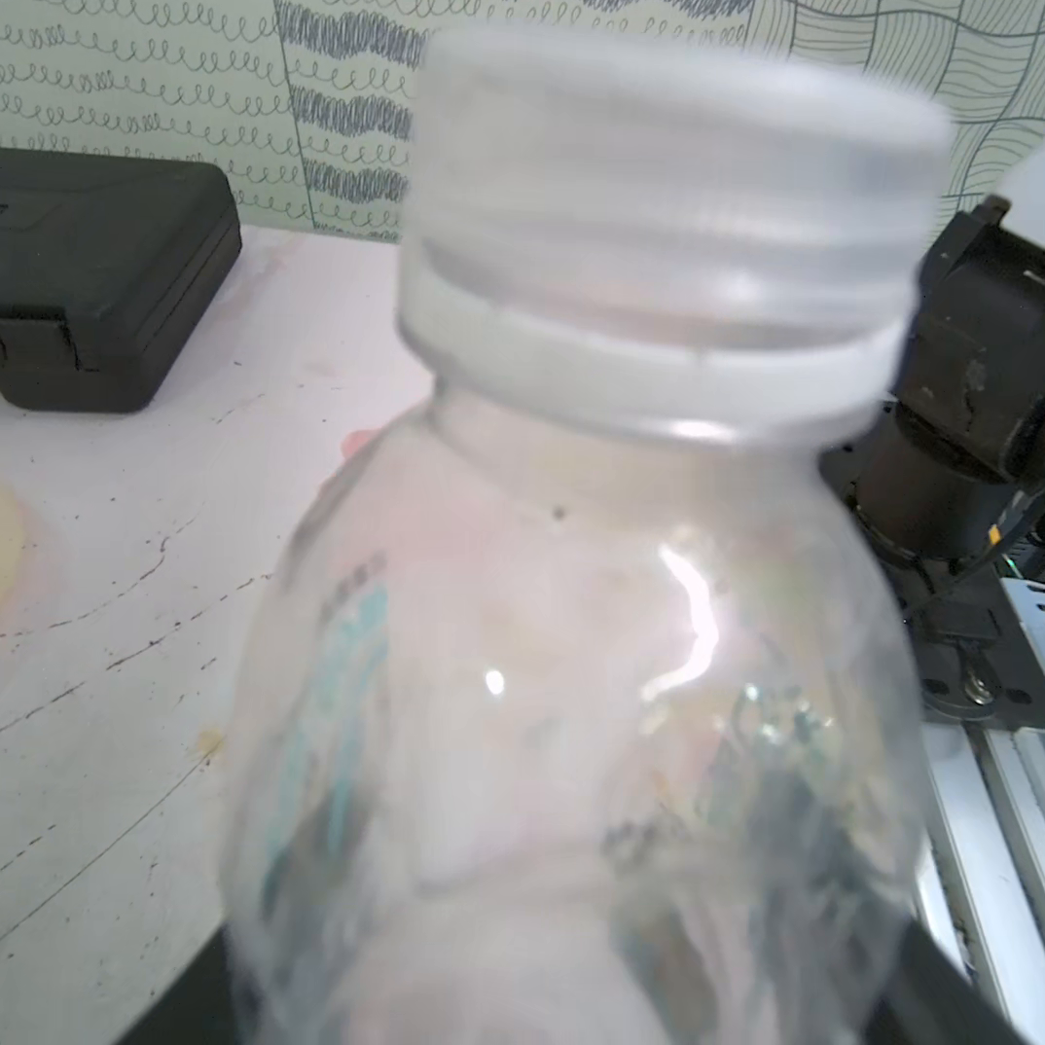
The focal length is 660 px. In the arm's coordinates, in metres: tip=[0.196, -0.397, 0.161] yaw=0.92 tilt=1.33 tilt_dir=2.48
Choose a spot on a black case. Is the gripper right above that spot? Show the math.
Black case: at (34, 272)
Spot straight below the gripper: (544, 1044)
Gap right in the picture ≈ -0.269 m
Gap up in the picture ≈ 0.269 m
Picture right, in the arm's axes = (cos(yaw), sin(yaw)) = (cos(0.92), sin(0.92)) = (0.606, 0.796)
Picture up, in the arm's axes = (-sin(yaw), cos(yaw)) = (-0.796, 0.606)
Move = gap right * picture right + gap up * picture up = -0.269 * (0.606, 0.796) + 0.269 * (-0.796, 0.606) = (-0.377, -0.051) m
Goal = tip + move = (0.196, -0.397) + (-0.377, -0.051) = (-0.181, -0.448) m
Distance to move = sqrt((-0.377)^2 + (-0.051)^2) = 0.380 m
Lined up (within 0.02 m)? 0.380 >= 0.02, so no
